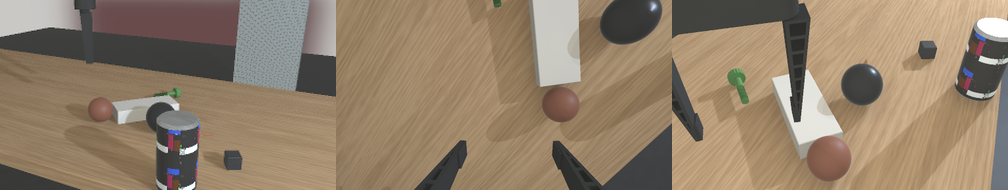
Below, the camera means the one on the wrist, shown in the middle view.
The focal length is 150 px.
### Less than 400 millimeters from the camera: is that where the block at pixel 555,41 is? Return a boolean.
true

### If I'm looking through this camera, how far away is point 535,167? (in mm) A rough figure will do. Number only.
304

### Along the camera's viewing axis, how much farther is point 603,157 than the ball at pixel 561,104? (in mm) A rough figure will do. Number only.
78

### Say which is nearer to the lens: point 518,11 or point 489,185.
point 518,11

### Along the viewing direction, how far away is point 347,78? (in mm) A rough figure will do. Number only.
270

### Can you tell how far point 360,16 is from the camera? (in mm) A rough figure will do. Number only.
248

